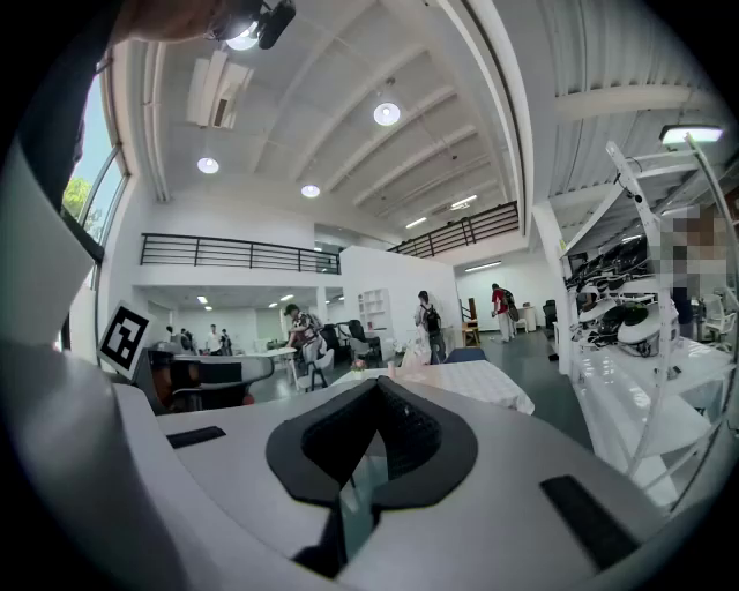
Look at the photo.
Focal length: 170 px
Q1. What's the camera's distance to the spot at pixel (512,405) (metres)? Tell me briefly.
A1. The distance between the lens and the spot at pixel (512,405) is 0.623 m.

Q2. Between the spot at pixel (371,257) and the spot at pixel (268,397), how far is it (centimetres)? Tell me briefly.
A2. Between the spot at pixel (268,397) and the spot at pixel (371,257), the distance is 426.3 cm.

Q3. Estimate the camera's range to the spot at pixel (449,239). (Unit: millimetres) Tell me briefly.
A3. The distance between the lens and the spot at pixel (449,239) is 5166 mm.

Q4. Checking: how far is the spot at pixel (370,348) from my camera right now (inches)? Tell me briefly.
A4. The camera sees the spot at pixel (370,348) at a depth of 143.8 in.

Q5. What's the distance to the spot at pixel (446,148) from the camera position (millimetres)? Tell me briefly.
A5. The spot at pixel (446,148) has a depth from the camera of 4509 mm.

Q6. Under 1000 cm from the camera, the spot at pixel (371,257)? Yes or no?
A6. yes

